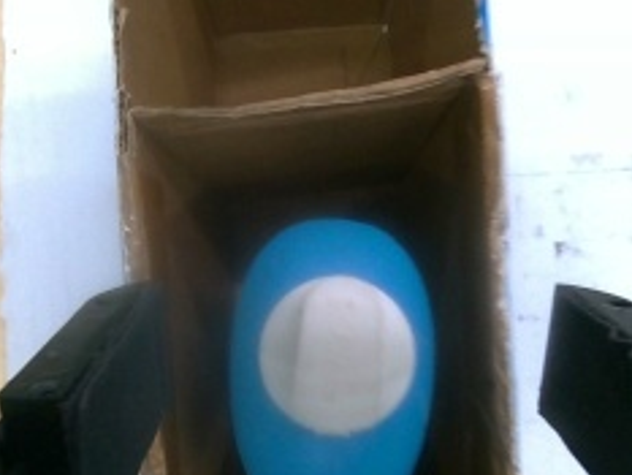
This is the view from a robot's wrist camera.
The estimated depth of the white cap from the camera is 12.0 cm.
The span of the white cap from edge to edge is 3.2 cm.
